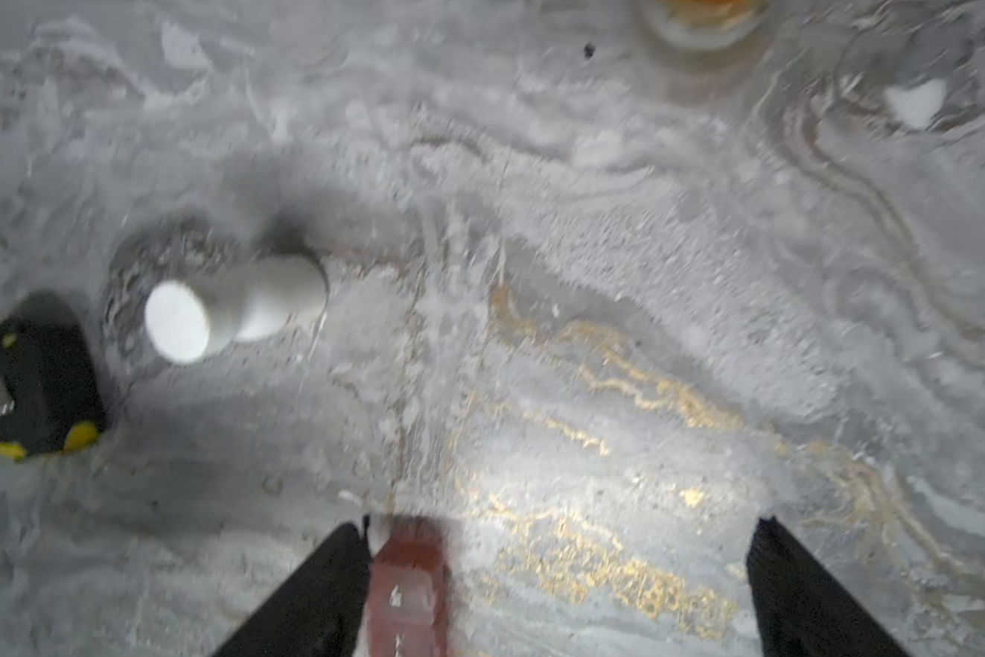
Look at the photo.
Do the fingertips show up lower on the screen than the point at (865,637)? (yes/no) No.
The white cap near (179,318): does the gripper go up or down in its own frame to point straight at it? Down.
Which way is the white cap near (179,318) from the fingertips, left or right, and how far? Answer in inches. 5.9 inches left.
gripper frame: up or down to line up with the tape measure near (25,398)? Down.
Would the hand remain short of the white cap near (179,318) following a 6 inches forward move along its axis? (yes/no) No.
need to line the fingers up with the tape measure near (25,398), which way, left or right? Left.
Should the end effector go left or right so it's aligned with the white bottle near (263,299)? Left.
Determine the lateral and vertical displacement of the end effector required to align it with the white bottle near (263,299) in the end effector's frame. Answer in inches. 5.2 inches left, 1.1 inches down.
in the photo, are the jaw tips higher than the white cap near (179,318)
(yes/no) No.
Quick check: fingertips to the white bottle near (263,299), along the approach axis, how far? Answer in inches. 5.4 inches.
